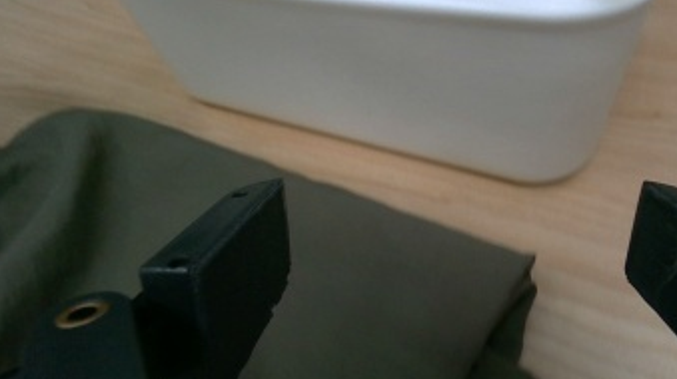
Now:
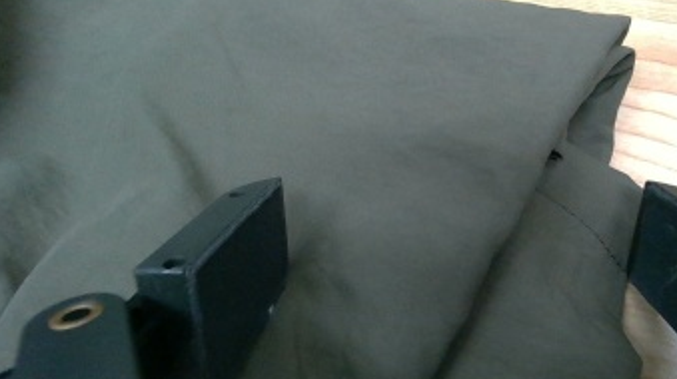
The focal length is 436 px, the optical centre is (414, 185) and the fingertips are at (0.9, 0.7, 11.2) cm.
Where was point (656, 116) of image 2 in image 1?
[559, 320]
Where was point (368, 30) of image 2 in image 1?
[352, 247]
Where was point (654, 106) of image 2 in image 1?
[558, 312]
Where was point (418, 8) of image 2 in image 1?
[387, 230]
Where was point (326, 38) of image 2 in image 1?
[322, 250]
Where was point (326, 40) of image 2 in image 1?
[322, 252]
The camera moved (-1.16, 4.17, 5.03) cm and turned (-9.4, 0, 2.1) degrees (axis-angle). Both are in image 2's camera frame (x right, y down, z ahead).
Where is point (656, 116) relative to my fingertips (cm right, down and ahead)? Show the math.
Same point in image 1: (559, 320)
Lens distortion: small
Without the rotation = (559, 320) rotated by (9.4, 0, -2.1) degrees = (557, 240)
Parallax in y = 240 − 116 = 124 px
Pixels from centre = 240 − 185 = 55 px
Depth = (focal length × move down − pixels from centre × move ahead) ÷ parallax = (436 × 4.17 − 55 × 5.03) ÷ 124 = (1818.12 − 276.65) ÷ 124 = 1541.47 ÷ 124 = 12.4 cm
Right of the camera = (x − centre x) × depth ÷ focal length = (656 − 414) × 12.4 ÷ 436 = 6.9 cm
Down from the camera = (y − centre y) × depth ÷ focal length = (116 − 185) × 12.4 ÷ 436 = -2.0 cm
From the fingertips = (right, down, depth) − fingertips = (6.9, -2.0, 12.4) − (0.9, 0.7, 11.2) = (6.0, -2.7, 1.2) cm
Is that point where the fingertips would close? no
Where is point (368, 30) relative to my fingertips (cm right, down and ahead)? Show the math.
Same point in image 1: (352, 247)
Lens distortion: small
Without the rotation = (352, 247) rotated by (9.4, 0, -2.1) degrees = (354, 177)
Parallax in y = 177 − 30 = 147 px
Pixels from centre = 177 − 185 = -8 px
Depth = (focal length × move down − pixels from centre × move ahead) ÷ parallax = (436 × 4.17 − (-8) × 5.03) ÷ 147 = (1818.12 − (-40.24)) ÷ 147 = 1858.36 ÷ 147 = 12.6 cm
Right of the camera = (x − centre x) × depth ÷ focal length = (368 − 414) × 12.6 ÷ 436 = -1.3 cm
Down from the camera = (y − centre y) × depth ÷ focal length = (30 − 185) × 12.6 ÷ 436 = -4.5 cm
From the fingertips = (right, down, depth) − fingertips = (-1.3, -4.5, 12.6) − (0.9, 0.7, 11.2) = (-2.2, -5.2, 1.4) cm
Is that point where the fingertips would close? no
